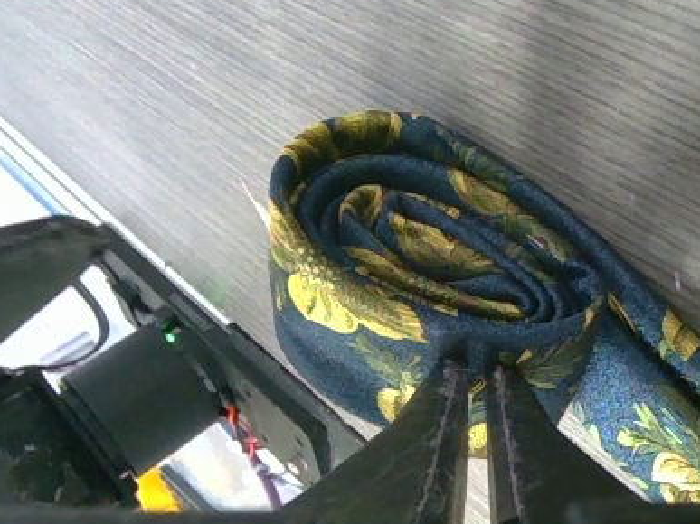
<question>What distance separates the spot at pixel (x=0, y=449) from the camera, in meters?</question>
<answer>0.35</answer>
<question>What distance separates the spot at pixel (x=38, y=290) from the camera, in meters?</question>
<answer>0.18</answer>
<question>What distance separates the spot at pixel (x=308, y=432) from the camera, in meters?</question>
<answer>0.36</answer>
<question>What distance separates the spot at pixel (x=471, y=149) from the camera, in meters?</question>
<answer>0.15</answer>
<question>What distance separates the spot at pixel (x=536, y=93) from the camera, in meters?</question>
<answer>0.14</answer>
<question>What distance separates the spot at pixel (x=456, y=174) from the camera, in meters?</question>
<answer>0.15</answer>
